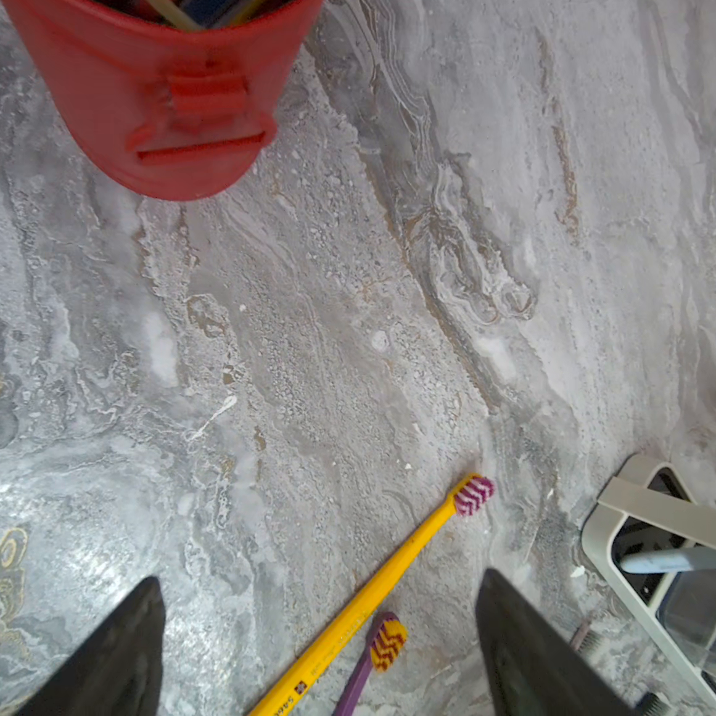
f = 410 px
<question>To get my fingers lined up with the yellow plastic toothbrush near x=473, y=491, which way and how far do I move sideways, in mm? Use signs: + is right.</question>
<answer>87</answer>
<question>Along the line the hand is pointing, how far ahead of the fingertips does the yellow plastic toothbrush near x=473, y=491 lie, in mm?</question>
<answer>116</answer>
